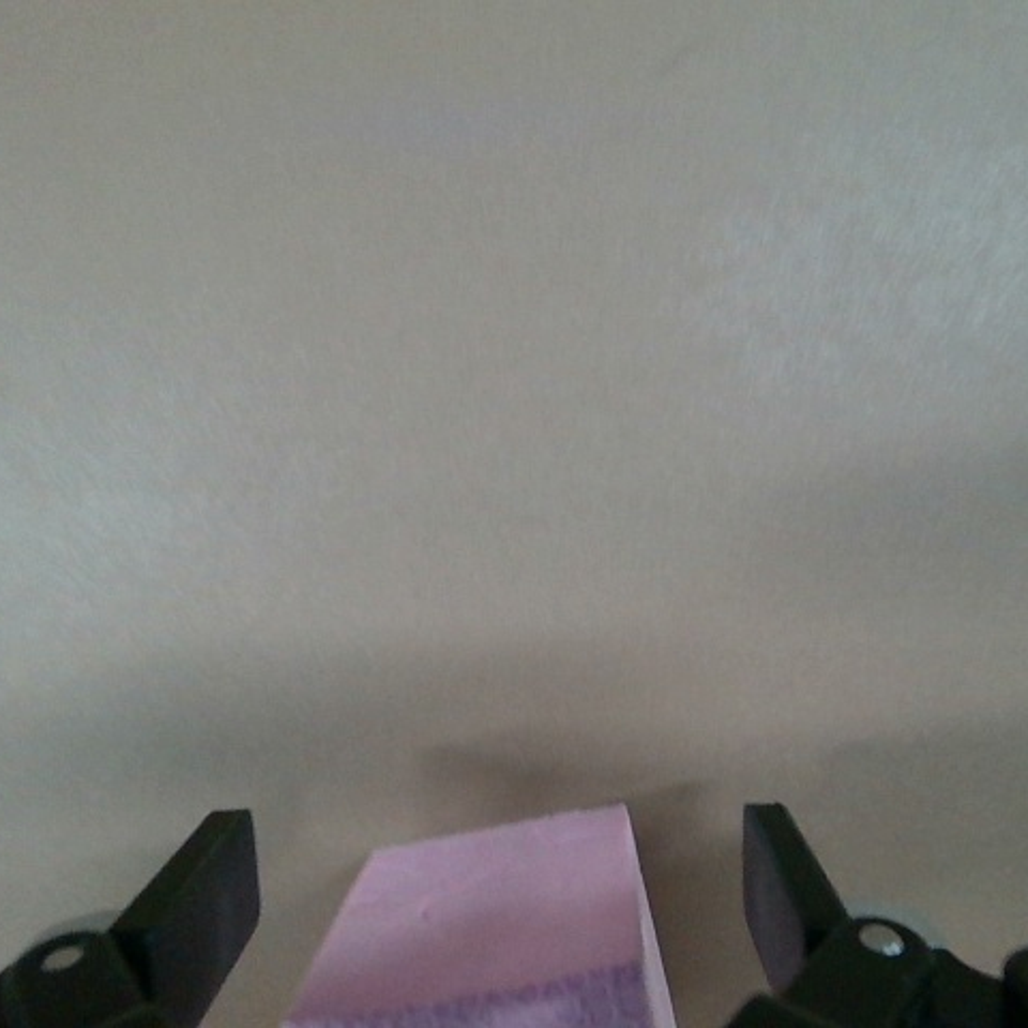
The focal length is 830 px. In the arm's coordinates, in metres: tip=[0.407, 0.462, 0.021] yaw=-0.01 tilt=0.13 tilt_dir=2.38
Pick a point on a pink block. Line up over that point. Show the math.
Pink block: pixel (517, 926)
Going straight down, the gripper lands at: (520, 777)
Error right in the image ≈ 0.006 m
Error up in the image ≈ -0.010 m
Image right, in the arm's axes = (cos(yaw), sin(yaw)) = (cos(-0.01), sin(-0.01)) = (1.000, -0.010)
Image up, in the arm's axes = (-sin(yaw), cos(yaw)) = (0.010, 1.000)
Move = error right × image right + error up × image up = 0.006 × (1.000, -0.010) + (-0.010) × (0.010, 1.000) = (0.006, -0.010) m
Goal = tip + move = (0.407, 0.462) + (0.006, -0.010) = (0.413, 0.452) m
Distance to move = √(0.006² + (-0.010)²) = 0.012 m
Lined up already (within 0.02 m)? 0.012 < 0.02, so yes
